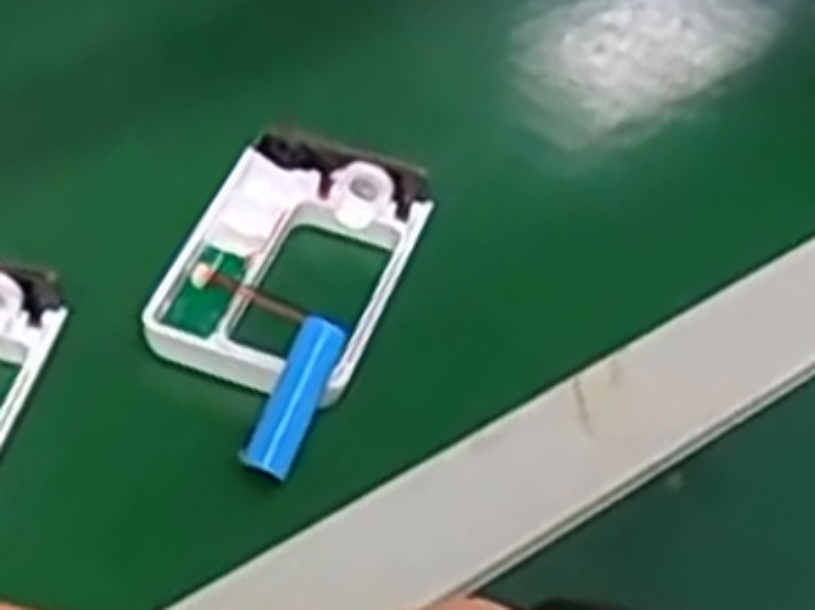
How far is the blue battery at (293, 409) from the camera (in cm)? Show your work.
Edges: (331, 321), (259, 475)
Real size ≈ 5.0 cm
Size in pixels = √((331 − 259)² + (475 − 321)²) = 170 px
Focal length ≈ 1630 px
Depth = focal length × real size ÷ size in pixels = 1630 × 5.0 ÷ 170 = 47.9 cm
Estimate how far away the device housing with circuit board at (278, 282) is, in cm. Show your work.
Edges: (345, 146), (229, 386)
Real size ≈ 8.5 cm
Size in pixels = √((345 − 229)² + (386 − 146)²) = 267 px
Depth = focal length × real size ÷ size in pixels = 1630 × 8.5 ÷ 267 = 51.9 cm
